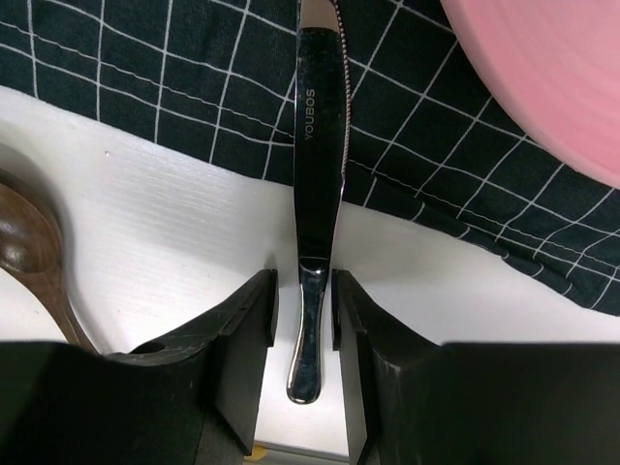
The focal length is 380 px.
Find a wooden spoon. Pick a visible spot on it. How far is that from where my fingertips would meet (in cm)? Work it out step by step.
Where the fingertips would meet: pixel (303, 278), depth ≈ 14.9 cm
Wooden spoon: pixel (31, 237), depth ≈ 12.5 cm
Forward = object depth - fingertip depth = 12.5 - 14.9 = -2.4 cm
Right of the fingertips ≈ -9.0 cm
Down from the fingertips ≈ -1.6 cm
Straight-line distance = sqrt(forward^2 + right^2 + down^2) = sqrt((-2.4)^2 + (-9.0)^2 + (-1.6)^2) = 9.5 cm
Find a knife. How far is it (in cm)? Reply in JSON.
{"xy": [322, 82], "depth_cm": 10.1}
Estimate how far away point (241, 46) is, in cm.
9.9
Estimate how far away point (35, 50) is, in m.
0.10
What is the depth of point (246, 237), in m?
0.14
